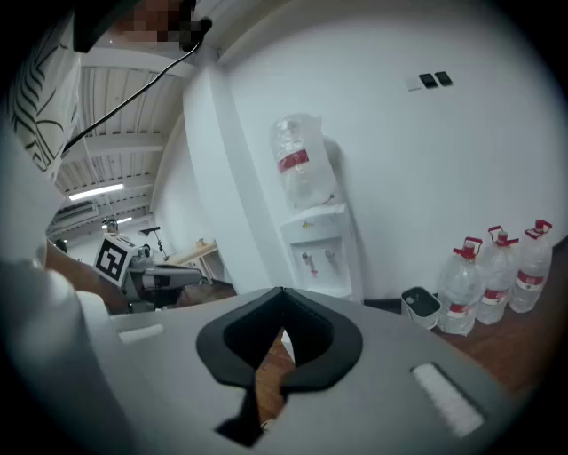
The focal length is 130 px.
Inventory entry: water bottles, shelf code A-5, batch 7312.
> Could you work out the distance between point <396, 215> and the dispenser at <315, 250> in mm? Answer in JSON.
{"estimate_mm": 492}
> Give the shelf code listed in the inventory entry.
A-5
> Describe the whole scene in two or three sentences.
The view is a wide, round-edged fisheye image of an indoor space with white walls and a wooden-looking floor. A water dispenser topped with a large bottle stands by the wall, with three more bottles and a small bin-like container to its right. On the left are a black-and-white square marker, some equipment and a ceiling with beams and strip lights, while a grey surface and black gripper fingers fill the foreground.
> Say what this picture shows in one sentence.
A fisheye view past a dark gripper shows a white room with a bottled water dispenser against the wall and large water bottles on the floor.
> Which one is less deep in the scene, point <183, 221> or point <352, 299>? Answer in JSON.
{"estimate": "point <352, 299>"}
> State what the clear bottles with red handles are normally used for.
They are normally used to store and carry drinking water.
